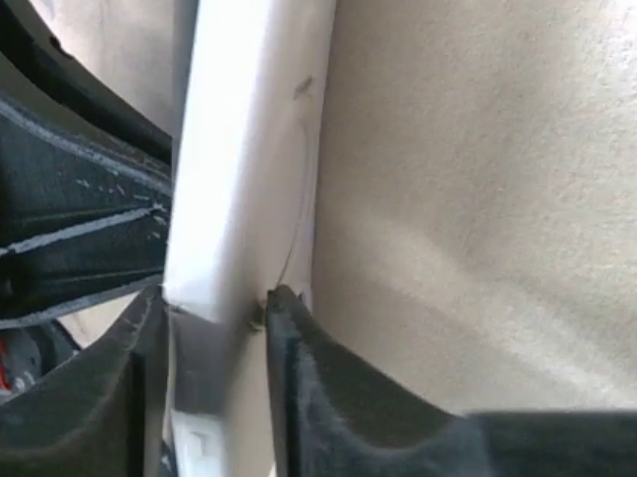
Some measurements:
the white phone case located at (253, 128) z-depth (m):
0.122
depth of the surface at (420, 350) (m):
0.181
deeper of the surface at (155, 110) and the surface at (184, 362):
surface at (155, 110)
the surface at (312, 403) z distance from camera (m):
0.084
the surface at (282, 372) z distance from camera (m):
0.112
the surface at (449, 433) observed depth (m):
0.043
